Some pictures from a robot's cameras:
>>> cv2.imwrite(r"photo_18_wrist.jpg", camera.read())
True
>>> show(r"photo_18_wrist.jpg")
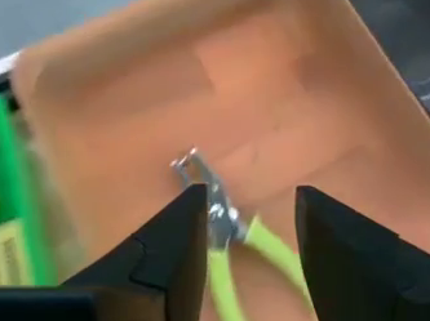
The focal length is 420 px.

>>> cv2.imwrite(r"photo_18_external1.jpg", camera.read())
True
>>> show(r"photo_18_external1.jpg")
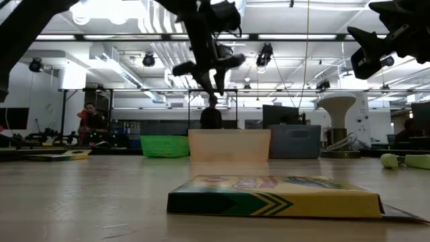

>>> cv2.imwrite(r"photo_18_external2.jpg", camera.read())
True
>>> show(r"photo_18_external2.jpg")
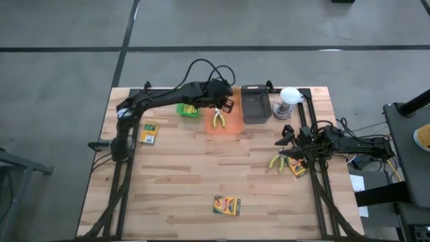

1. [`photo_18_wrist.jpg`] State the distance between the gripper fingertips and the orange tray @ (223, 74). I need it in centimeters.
Approx. 20.2cm.
